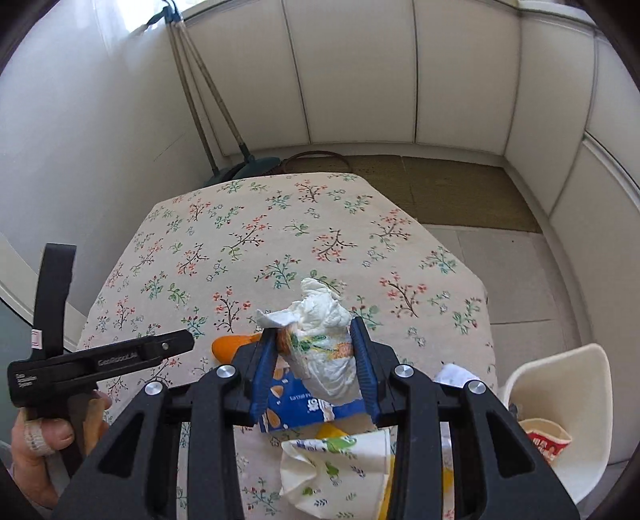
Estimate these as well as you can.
<question>Do you think pixel (309, 323) or pixel (347, 149) is closer to the camera? Reply in plain English.</question>
<answer>Depth-wise, of pixel (309, 323) and pixel (347, 149), the nearer is pixel (309, 323).</answer>
<question>Please identify which of pixel (128, 299) and pixel (330, 140) is nearest the camera. Reply in plain English.</question>
<answer>Checking pixel (128, 299) against pixel (330, 140), the one with less depth is pixel (128, 299).</answer>
<question>Estimate how far from the lens pixel (336, 141) is. Reply in plain English.</question>
<answer>Pixel (336, 141) lies at roughly 860 millimeters from the camera.</answer>
<question>At what distance from the camera does pixel (371, 112) appear? Reply in plain English.</question>
<answer>The depth of pixel (371, 112) is 738 millimeters.</answer>
<question>What is the depth value of pixel (370, 311)? Reply in plain English.</question>
<answer>The distance from the camera to pixel (370, 311) is 252 millimeters.</answer>
<question>If you stretched a string from pixel (370, 311) straight to pixel (371, 112), how long would it be? Reply in plain English.</question>
<answer>The direct distance between pixel (370, 311) and pixel (371, 112) works out to 776 millimeters.</answer>
<question>If you measured straight from pixel (128, 299) to pixel (309, 323) with a ruler, what would you get? Reply in plain English.</question>
<answer>The distance of pixel (128, 299) from pixel (309, 323) is about 365 millimeters.</answer>
